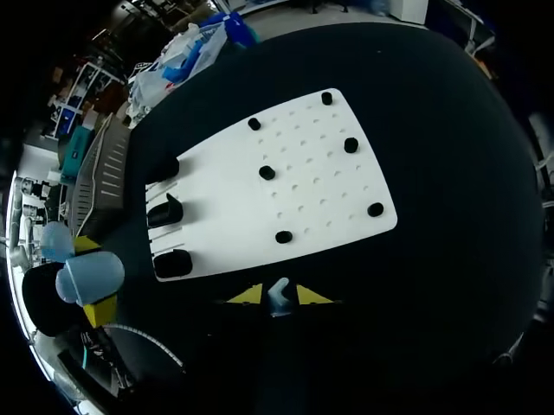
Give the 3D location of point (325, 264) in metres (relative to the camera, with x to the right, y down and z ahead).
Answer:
(0.040, 0.042, 0.156)

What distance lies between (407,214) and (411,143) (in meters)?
0.074

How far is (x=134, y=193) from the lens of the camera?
0.254 meters

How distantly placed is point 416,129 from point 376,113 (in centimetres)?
4.8

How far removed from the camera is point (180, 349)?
0.657 feet

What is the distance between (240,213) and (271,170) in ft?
0.169

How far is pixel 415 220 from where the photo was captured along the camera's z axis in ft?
0.443

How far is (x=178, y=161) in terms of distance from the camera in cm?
20.9

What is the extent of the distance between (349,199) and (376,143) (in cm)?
6.6

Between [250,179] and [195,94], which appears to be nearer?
[250,179]

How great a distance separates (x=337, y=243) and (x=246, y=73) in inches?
10.29

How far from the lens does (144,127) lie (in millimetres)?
275

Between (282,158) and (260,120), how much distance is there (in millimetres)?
56

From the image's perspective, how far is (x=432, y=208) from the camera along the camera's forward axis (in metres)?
0.130

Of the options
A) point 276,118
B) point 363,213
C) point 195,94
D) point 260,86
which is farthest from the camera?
point 195,94

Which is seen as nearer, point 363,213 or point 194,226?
point 363,213

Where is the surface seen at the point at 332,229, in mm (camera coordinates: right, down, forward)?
(44, 11, 150)

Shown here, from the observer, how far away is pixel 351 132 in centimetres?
15.0

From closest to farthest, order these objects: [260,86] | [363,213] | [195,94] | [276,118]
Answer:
[363,213]
[276,118]
[260,86]
[195,94]

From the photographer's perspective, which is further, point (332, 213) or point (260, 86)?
point (260, 86)

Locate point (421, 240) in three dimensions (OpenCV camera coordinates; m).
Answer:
(0.130, 0.022, 0.132)

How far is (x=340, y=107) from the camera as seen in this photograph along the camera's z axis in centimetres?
15.4

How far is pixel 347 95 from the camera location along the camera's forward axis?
0.161 meters
